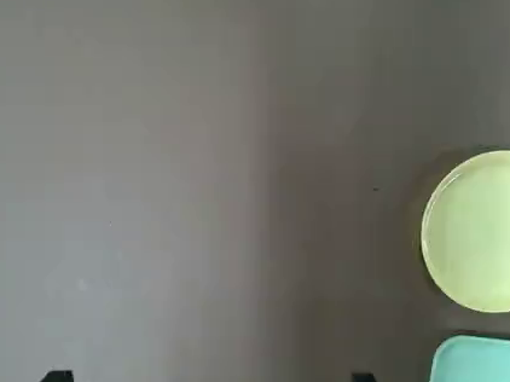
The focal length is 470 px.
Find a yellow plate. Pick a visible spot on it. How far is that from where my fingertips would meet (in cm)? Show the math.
Where the fingertips would meet: at (215, 380), depth ≈ 15.6 cm
Yellow plate: at (499, 226), depth ≈ 54.2 cm
Forward = object depth − fingertip depth = 54.2 − 15.6 = 38.6 cm
Right of the fingertips ≈ 31.0 cm
Down from the fingertips ≈ -5.2 cm
Distance = √(forward² + right² + down²) = √(38.6² + 31.0² + (-5.2)²) = 49.8 cm
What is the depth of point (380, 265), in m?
0.543
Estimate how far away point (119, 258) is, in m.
0.528
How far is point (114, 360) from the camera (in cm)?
53.9
